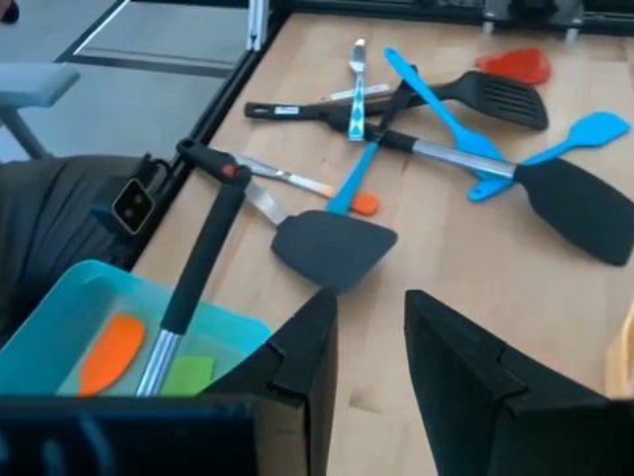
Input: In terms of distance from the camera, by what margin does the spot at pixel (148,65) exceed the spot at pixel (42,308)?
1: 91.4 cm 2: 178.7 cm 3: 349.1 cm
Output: 2: 178.7 cm
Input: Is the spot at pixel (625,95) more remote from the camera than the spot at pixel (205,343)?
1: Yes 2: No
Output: 1: Yes
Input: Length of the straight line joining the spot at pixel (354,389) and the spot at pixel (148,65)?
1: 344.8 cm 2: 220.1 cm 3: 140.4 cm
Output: 2: 220.1 cm
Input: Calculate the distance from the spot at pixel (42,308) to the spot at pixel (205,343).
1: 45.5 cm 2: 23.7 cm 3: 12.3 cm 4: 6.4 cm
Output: 3: 12.3 cm
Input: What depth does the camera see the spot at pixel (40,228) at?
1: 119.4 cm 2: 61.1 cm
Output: 2: 61.1 cm
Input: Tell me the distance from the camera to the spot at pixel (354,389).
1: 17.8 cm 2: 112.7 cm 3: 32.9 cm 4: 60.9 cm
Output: 3: 32.9 cm
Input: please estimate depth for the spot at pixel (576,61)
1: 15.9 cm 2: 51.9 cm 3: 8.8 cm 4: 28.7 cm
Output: 2: 51.9 cm
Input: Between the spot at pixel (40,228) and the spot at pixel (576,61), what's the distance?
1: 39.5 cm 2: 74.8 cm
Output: 2: 74.8 cm
